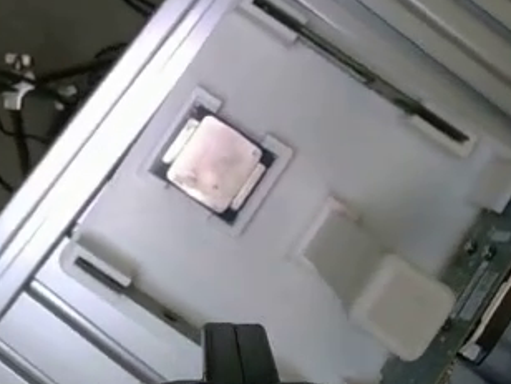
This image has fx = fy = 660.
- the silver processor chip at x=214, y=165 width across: 49 mm
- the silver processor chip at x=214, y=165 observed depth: 351 mm
